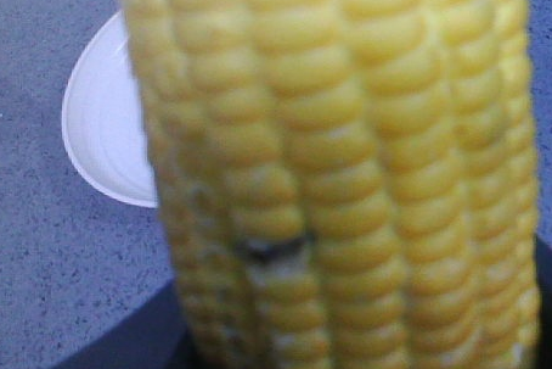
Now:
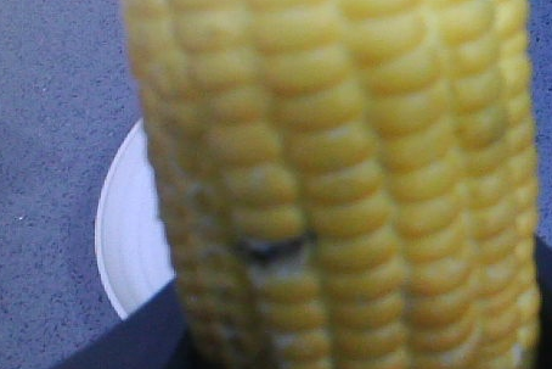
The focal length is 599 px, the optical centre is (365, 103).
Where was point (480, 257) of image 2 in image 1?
moved
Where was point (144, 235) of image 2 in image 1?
[105, 121]
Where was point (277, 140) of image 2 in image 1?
moved
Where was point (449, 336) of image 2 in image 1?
moved
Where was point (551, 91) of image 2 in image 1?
out of view
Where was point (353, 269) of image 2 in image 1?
moved
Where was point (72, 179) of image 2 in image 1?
[46, 83]
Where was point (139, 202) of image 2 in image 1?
[101, 95]
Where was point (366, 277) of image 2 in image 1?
moved
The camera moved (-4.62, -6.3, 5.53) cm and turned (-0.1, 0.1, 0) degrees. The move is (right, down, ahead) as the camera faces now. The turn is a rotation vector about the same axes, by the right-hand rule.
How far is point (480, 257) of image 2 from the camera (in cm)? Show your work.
Same point in image 1: it moved, so can't triangulate
Depth by eye ≈ 7.2 cm
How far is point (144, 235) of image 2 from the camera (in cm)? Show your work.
Same point in image 1: (105, 121)
Lens distortion: small
With the camera's turn undone = (105, 121) rotated by (0.1, -0.1, 0) degrees = (104, 120)
Disparity in y = 120 - 235 = -115 px
Pixels from centre = 120 - 103 = 17 px
Depth = (focal length * move down - pixels from centre * move ahead) / disparity = (599 * (-6.3) - 17 * 5.53) / (-115) = (-3773.7 - 94.01) / (-115) = -3867.71 / (-115) = 33.6 cm
